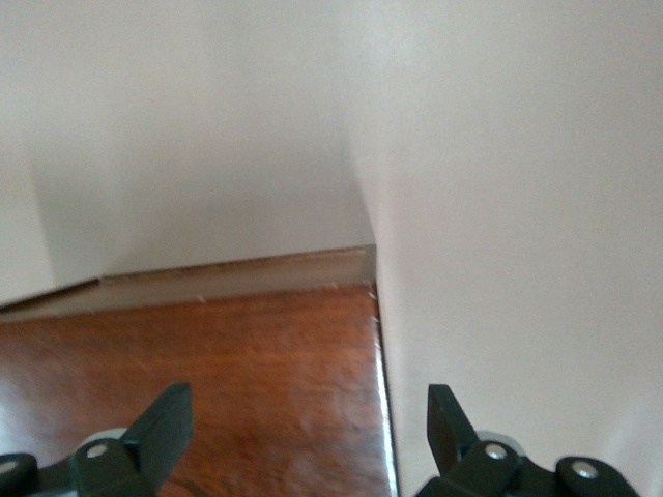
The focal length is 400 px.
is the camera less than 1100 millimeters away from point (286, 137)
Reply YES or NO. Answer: YES
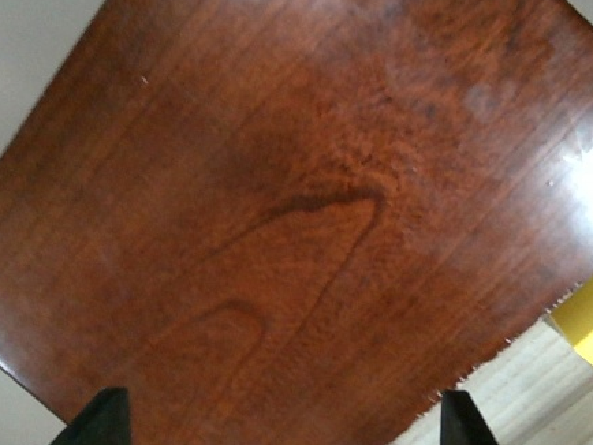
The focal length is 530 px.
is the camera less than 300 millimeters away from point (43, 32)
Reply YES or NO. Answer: NO
